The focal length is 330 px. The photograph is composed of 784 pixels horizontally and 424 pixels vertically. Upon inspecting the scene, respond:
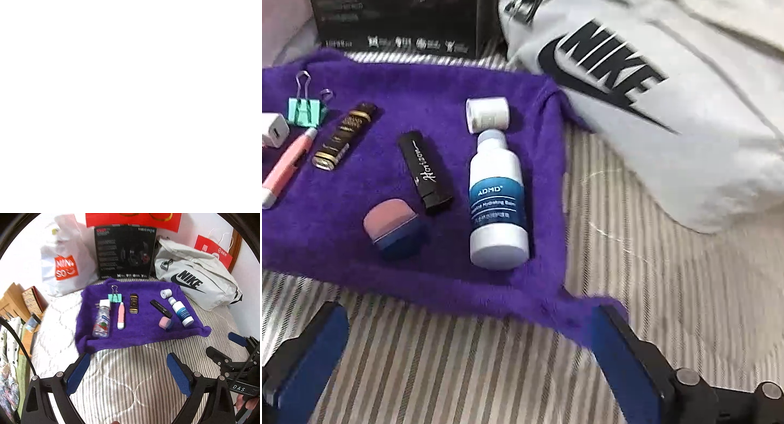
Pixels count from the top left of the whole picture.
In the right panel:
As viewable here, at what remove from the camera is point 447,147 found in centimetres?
26.8

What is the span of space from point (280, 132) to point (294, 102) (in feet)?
0.113

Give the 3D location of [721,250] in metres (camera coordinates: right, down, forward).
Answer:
(0.178, 0.032, 0.256)

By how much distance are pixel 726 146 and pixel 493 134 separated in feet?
0.567

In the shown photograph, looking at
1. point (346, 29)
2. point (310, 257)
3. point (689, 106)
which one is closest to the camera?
point (310, 257)

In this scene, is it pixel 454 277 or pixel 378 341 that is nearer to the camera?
pixel 378 341

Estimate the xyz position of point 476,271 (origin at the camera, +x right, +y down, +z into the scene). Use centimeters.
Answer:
(-3.0, 3.8, 21.1)

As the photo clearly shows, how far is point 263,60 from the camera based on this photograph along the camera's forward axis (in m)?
0.294

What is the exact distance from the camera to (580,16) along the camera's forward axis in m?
0.244

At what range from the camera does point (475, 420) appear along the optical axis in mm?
163

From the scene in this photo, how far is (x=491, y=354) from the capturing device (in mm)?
188

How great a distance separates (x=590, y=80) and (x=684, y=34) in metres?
0.090

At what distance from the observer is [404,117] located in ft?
0.931

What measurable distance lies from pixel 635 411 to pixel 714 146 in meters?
0.184

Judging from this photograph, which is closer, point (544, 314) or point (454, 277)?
point (544, 314)

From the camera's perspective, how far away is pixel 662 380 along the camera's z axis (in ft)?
0.238

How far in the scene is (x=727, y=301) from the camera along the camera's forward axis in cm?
22.8
